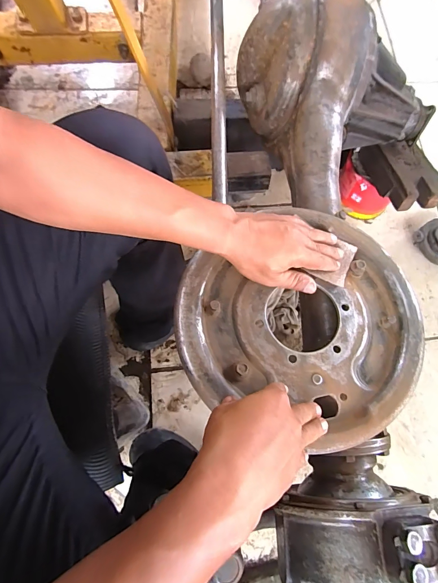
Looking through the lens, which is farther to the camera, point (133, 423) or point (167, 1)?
point (167, 1)

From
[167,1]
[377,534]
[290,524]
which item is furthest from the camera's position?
[167,1]

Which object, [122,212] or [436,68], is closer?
[122,212]

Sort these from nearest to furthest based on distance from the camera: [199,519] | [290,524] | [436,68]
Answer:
[199,519]
[290,524]
[436,68]

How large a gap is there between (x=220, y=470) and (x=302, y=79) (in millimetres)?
535

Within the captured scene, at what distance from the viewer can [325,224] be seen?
420 mm

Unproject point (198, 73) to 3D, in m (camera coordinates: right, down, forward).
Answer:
(-0.048, -0.618, 0.942)

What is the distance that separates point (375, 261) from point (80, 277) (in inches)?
14.51

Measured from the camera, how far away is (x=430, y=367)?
2.305 ft

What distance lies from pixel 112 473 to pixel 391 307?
465 millimetres

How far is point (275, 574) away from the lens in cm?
57.2

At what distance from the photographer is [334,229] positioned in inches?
16.49

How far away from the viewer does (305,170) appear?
1.592ft

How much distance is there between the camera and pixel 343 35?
44.5 centimetres

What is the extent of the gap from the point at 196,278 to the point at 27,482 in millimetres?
260

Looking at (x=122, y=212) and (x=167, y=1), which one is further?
(x=167, y=1)

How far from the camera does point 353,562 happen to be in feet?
0.943

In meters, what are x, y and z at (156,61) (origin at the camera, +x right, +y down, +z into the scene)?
(-0.136, -0.527, 0.776)

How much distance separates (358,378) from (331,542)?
172 millimetres

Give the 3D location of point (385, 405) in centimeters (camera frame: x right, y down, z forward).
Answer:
(18.6, 12.7, 32.6)

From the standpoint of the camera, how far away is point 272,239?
0.349 m

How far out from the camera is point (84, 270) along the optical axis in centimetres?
39.0

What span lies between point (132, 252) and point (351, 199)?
577 millimetres
